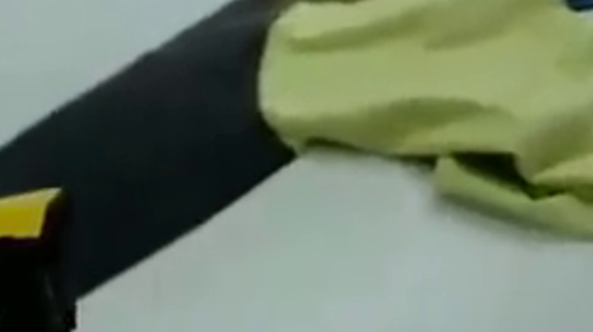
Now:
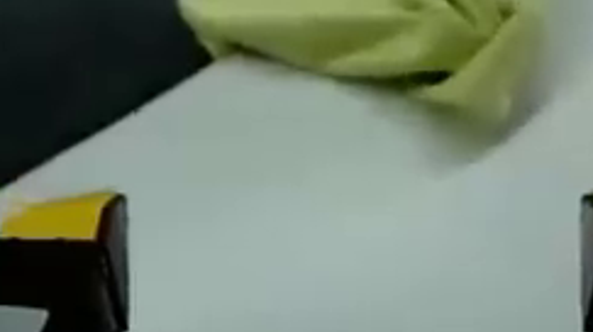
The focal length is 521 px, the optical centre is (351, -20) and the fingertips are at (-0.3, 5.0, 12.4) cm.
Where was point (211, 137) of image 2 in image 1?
[298, 224]
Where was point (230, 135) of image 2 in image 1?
[316, 221]
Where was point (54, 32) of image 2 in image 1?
[146, 140]
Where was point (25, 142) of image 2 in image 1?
[129, 239]
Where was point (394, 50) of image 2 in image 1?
[460, 131]
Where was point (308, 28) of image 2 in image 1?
[379, 118]
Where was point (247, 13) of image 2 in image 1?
[322, 109]
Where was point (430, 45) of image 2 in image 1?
[492, 125]
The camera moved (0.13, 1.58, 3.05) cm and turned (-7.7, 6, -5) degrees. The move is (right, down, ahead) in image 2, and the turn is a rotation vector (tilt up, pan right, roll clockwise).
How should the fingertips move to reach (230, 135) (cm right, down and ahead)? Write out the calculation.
Same point in image 1: (316, 221)
Lens distortion: too large to triangulate
Depth by eye ~ 20.7 cm
Right of the camera ~ -5.1 cm
Down from the camera ~ 6.5 cm
From the fingertips = (right, down, depth) - fingertips = (-5.1, 6.5, 20.7) - (-0.3, 5.0, 12.4) = (-4.8, 1.5, 8.3) cm
Would the fingertips close on that exact spot? no
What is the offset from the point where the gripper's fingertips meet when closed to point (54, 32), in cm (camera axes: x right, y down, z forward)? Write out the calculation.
Same point in image 1: (146, 140)
Lens distortion: too large to triangulate
Depth by eye ~ 23.0 cm
Right of the camera ~ -14.9 cm
Down from the camera ~ 2.6 cm
From the fingertips = (right, down, depth) - fingertips = (-14.9, 2.6, 23.0) - (-0.3, 5.0, 12.4) = (-14.6, -2.4, 10.6) cm
Would the fingertips close on that exact spot? no
